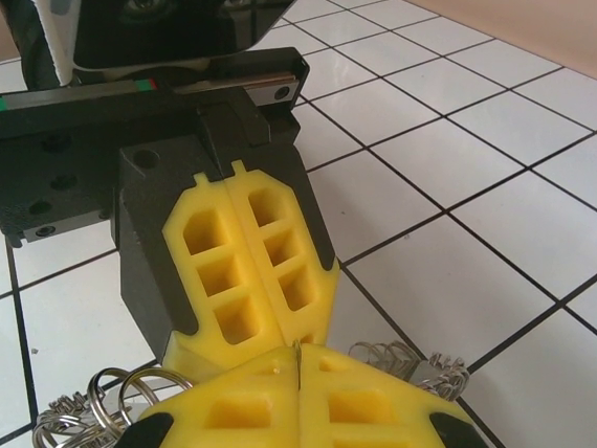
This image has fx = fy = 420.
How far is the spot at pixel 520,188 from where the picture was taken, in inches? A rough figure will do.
Its depth is about 14 inches.

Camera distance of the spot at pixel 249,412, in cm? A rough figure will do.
Close to 7 centimeters.

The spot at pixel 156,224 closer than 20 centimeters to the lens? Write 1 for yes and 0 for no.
1

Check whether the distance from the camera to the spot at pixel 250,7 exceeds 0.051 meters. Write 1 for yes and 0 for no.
1

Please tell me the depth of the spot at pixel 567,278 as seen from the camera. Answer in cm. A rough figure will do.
Its depth is about 28 centimeters.

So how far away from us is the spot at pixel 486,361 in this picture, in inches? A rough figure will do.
Estimated at 9 inches.

